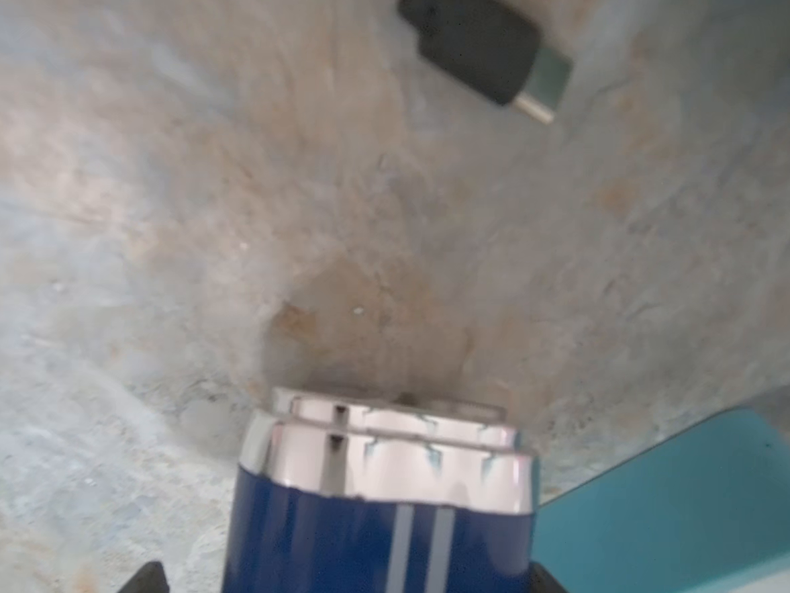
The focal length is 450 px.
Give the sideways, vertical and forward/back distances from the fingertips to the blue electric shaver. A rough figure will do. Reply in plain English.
Estimate: 1 cm right, 3 cm up and 1 cm back.
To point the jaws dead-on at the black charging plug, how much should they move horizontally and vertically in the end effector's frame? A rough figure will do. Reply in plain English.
Correction is 2 cm right and 9 cm up.
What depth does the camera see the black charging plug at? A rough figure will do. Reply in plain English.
Maybe 6 cm.
